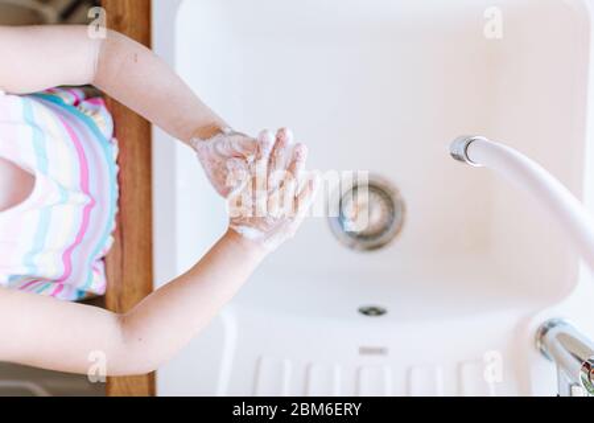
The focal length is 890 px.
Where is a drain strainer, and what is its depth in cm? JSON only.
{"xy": [368, 214], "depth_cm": 130.8}
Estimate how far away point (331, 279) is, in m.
1.28
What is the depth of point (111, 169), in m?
1.09
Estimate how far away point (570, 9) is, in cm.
104.4
